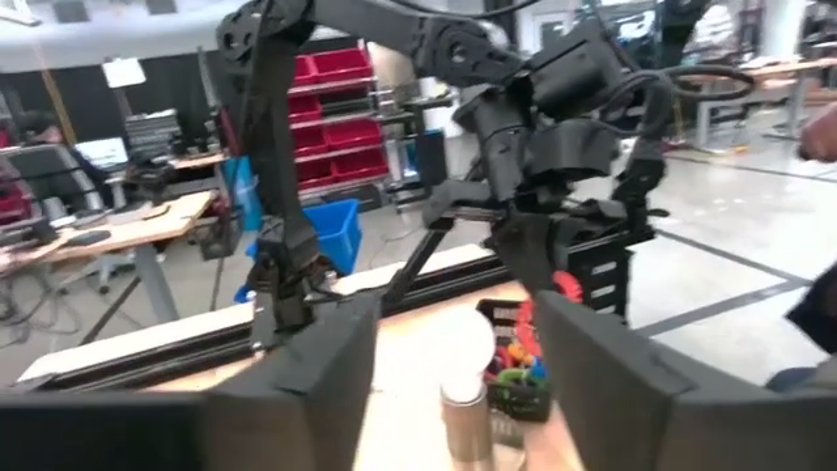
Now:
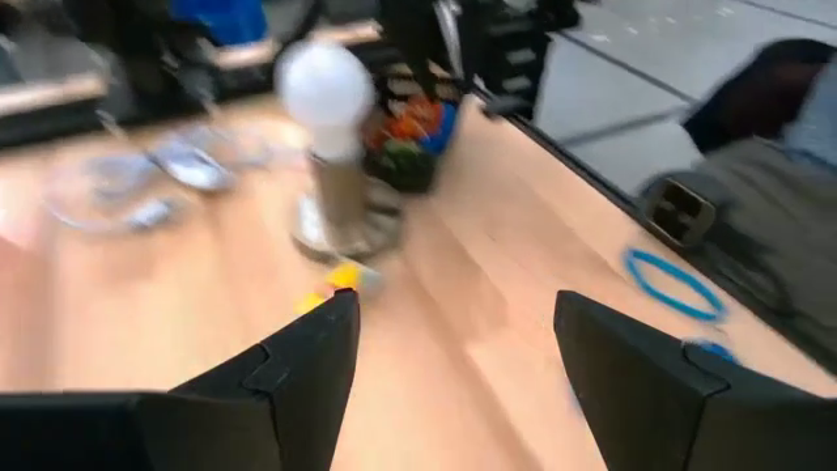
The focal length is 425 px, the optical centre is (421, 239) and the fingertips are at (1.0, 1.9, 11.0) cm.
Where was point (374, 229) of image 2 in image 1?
[499, 465]
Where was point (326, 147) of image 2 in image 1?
[457, 389]
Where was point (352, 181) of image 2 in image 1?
[480, 419]
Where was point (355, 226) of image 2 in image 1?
[481, 463]
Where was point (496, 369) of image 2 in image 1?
out of view
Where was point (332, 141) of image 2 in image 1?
[463, 385]
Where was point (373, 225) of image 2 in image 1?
[497, 462]
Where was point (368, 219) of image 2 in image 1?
[493, 456]
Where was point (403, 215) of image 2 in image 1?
[523, 447]
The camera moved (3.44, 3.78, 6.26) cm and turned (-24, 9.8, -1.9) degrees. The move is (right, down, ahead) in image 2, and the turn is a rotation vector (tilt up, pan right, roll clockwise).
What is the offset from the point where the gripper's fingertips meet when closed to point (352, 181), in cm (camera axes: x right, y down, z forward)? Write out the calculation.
Same point in image 1: (480, 419)
Lens distortion: small
With the camera's turn undone = (480, 419) rotated by (24, -9.8, 1.9) degrees = (402, 231)
Disparity in x = 402 - 352 = 50 px
Pixels from centre = 402 - 421 = -19 px
Depth = (focal length * move right - pixels from centre * move ahead) / disparity = (425 * 3.44 - (-19) * 6.26) / 50 = (1462 - (-118.94)) / 50 = 1580.94 / 50 = 31.6 cm
Right of the camera = (x - centre x) * depth / focal length = (352 - 421) * 31.6 / 425 = -5.1 cm
Down from the camera = (y - centre y) * depth / focal length = (181 - 239) * 31.6 / 425 = -4.3 cm
From the fingertips = (right, down, depth) - fingertips = (-5.1, -4.3, 31.6) - (1.0, 1.9, 11.0) = (-6.1, -6.2, 20.6) cm
If I closed now, would that point be between the fingertips? no
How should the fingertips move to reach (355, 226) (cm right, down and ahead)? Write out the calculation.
Same point in image 1: (481, 463)
Lens distortion: small
With the camera's turn undone = (481, 463) rotated by (24, -9.8, 1.9) degrees = (400, 266)
Disparity in x = 400 - 355 = 45 px
Pixels from centre = 400 - 421 = -21 px
Depth = (focal length * move right - pixels from centre * move ahead) / disparity = (425 * 3.44 - (-21) * 6.26) / 45 = (1462 - (-131.46)) / 45 = 1593.46 / 45 = 35.4 cm
Right of the camera = (x - centre x) * depth / focal length = (355 - 421) * 35.4 / 425 = -5.5 cm
Down from the camera = (y - centre y) * depth / focal length = (226 - 239) * 35.4 / 425 = -1.1 cm
From the fingertips = (right, down, depth) - fingertips = (-5.5, -1.1, 35.4) - (1.0, 1.9, 11.0) = (-6.5, -3.0, 24.4) cm
If I closed now, would that point be between the fingertips? no
